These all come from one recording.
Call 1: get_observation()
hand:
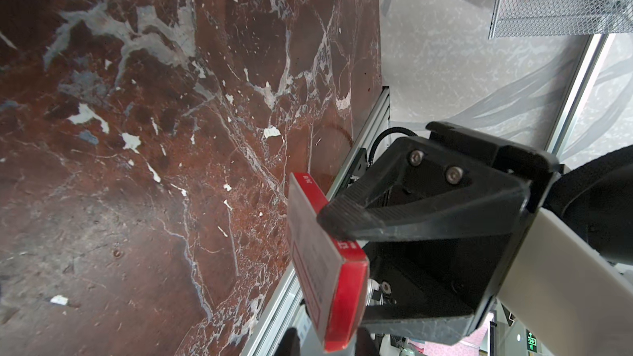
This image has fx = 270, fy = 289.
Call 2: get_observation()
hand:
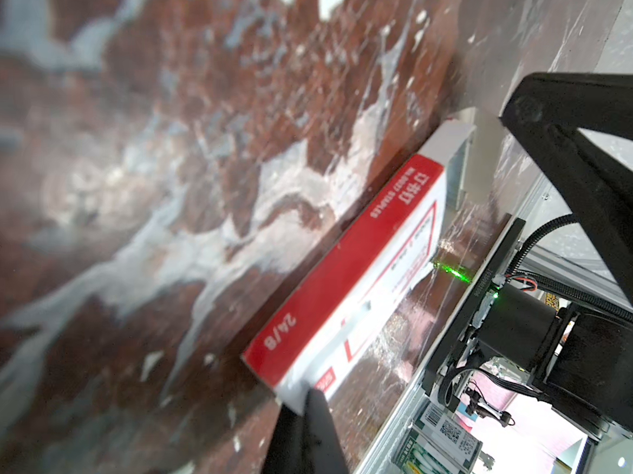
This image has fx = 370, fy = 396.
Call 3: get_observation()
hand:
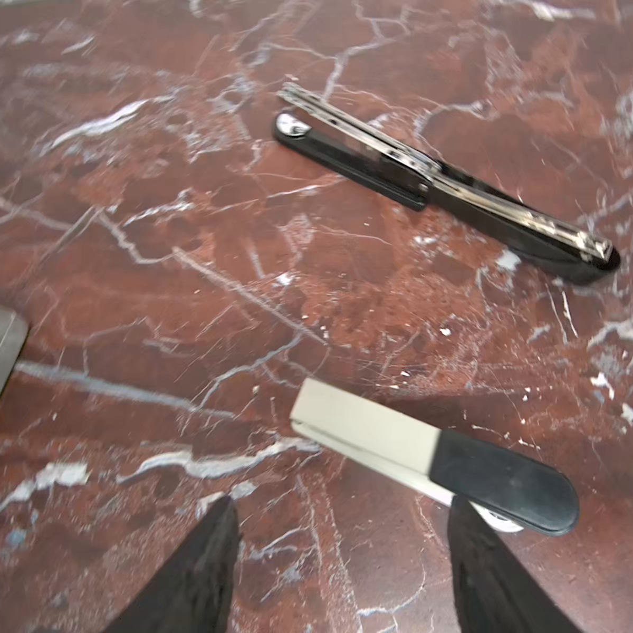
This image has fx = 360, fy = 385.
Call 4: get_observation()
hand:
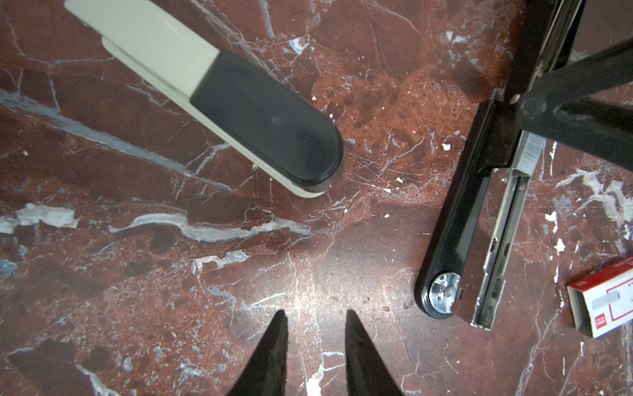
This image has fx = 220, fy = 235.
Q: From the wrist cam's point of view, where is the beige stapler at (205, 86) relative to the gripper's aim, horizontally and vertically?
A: left by 42 millimetres, then up by 85 millimetres
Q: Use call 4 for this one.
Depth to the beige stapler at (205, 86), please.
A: 88 millimetres
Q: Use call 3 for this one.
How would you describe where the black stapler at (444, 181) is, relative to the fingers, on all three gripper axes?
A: right by 83 millimetres, then up by 52 millimetres, then forward by 224 millimetres
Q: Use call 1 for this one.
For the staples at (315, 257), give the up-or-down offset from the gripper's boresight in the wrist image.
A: up by 20 millimetres
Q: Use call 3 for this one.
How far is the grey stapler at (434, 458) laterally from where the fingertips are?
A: right by 48 millimetres
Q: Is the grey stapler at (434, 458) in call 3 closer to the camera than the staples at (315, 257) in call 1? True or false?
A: false
